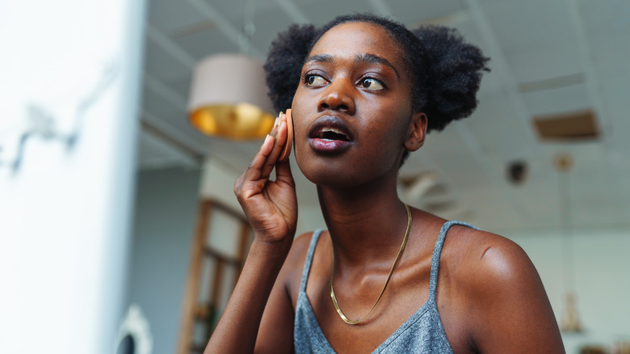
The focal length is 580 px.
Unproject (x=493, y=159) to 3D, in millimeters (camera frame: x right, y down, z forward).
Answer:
(1745, -169, 5656)

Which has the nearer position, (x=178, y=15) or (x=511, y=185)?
(x=178, y=15)

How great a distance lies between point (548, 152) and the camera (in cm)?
550

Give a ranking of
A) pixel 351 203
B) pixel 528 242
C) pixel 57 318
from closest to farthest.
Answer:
pixel 57 318 → pixel 351 203 → pixel 528 242

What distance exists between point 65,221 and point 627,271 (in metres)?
7.99

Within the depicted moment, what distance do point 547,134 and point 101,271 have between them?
17.0 ft

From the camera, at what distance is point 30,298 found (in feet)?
1.84

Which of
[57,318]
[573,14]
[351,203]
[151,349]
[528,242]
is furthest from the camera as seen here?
[528,242]

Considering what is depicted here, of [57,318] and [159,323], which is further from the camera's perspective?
[159,323]

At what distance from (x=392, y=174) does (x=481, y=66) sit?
0.28 m

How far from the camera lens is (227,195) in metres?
6.68

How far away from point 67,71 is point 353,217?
0.47 m

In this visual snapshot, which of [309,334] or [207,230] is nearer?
[309,334]

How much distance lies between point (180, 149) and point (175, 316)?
173cm

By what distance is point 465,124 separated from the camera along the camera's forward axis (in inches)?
192

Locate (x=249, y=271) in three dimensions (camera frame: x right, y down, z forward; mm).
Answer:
(-99, 144, 886)

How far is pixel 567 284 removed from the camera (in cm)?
755

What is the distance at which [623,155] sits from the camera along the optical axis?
530 cm

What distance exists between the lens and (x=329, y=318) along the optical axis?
0.93 metres

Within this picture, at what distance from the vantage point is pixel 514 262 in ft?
2.47

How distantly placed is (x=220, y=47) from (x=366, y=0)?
124cm

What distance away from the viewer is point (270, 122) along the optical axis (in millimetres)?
3648

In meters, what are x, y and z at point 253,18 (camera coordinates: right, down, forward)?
(-0.40, -1.03, 3.77)
